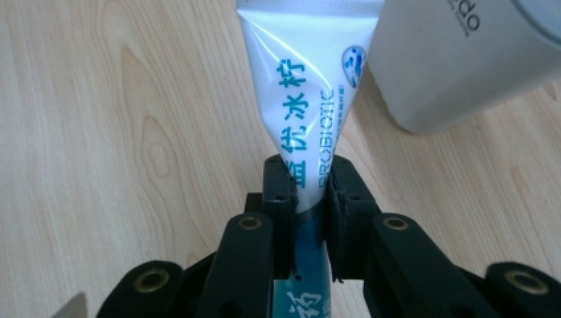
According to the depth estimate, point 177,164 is 7 in from the camera.
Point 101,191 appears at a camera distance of 7 in.
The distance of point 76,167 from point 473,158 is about 11 in.
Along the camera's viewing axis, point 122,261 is 7 in out.
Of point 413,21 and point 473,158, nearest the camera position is point 413,21.
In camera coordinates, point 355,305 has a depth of 7 in.
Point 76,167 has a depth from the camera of 7 in.
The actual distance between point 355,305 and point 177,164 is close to 6 in.
